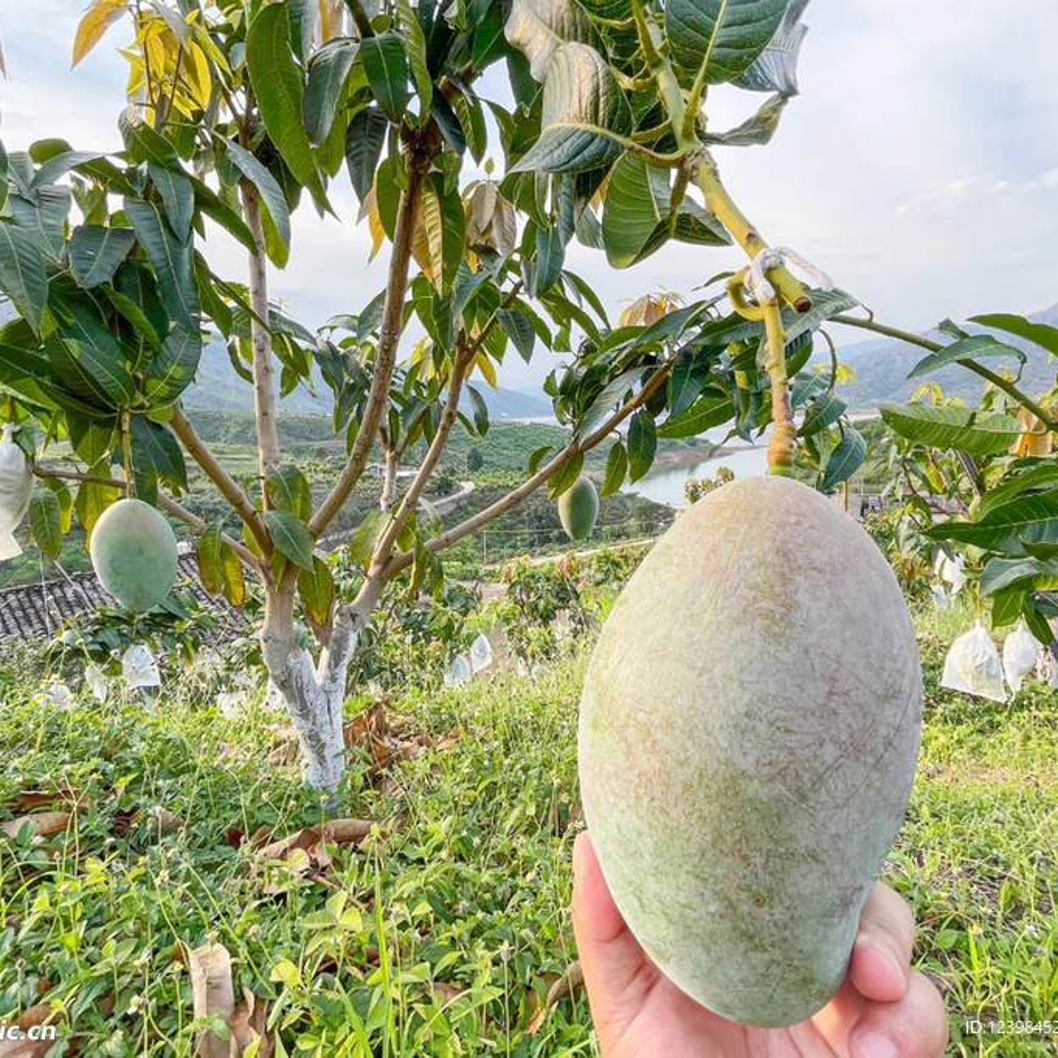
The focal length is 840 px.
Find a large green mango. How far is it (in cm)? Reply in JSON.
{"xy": [750, 743], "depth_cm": 22.8}
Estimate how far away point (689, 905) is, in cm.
23.5
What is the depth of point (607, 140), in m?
0.268
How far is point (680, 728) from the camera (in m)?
0.232
